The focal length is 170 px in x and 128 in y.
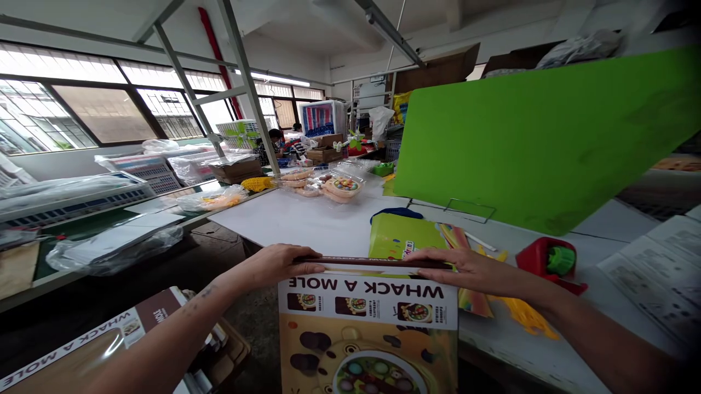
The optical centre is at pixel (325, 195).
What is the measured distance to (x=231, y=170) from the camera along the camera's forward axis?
4.306 ft

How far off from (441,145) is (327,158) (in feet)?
3.476

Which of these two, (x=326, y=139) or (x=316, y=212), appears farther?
(x=326, y=139)

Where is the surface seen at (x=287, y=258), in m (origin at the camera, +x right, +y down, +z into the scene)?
(-0.059, 0.130, 0.264)

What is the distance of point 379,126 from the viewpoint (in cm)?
222.4

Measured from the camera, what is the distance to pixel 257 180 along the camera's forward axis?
3.798 ft

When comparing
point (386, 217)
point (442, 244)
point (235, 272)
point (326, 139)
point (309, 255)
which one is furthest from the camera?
point (326, 139)

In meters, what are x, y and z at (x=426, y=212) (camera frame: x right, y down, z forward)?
(0.447, 0.099, 0.759)

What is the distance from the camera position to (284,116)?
17.187 ft

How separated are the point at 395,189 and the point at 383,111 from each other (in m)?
1.814

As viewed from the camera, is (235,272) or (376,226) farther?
(376,226)

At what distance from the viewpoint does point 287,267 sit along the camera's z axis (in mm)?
256

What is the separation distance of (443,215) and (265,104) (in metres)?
6.572

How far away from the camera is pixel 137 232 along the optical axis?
73.5 cm

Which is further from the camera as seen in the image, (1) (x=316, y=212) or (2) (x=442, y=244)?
(1) (x=316, y=212)

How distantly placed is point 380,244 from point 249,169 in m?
1.337

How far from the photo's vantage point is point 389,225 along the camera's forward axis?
66.0cm

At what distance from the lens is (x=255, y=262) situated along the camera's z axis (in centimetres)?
24.7

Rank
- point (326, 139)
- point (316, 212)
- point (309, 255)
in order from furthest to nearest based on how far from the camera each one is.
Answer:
1. point (326, 139)
2. point (316, 212)
3. point (309, 255)

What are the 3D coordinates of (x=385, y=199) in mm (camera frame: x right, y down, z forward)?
(324, 23, 924)

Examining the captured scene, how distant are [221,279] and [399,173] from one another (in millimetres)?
830

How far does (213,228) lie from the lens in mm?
1873

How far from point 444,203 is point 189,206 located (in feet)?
4.377
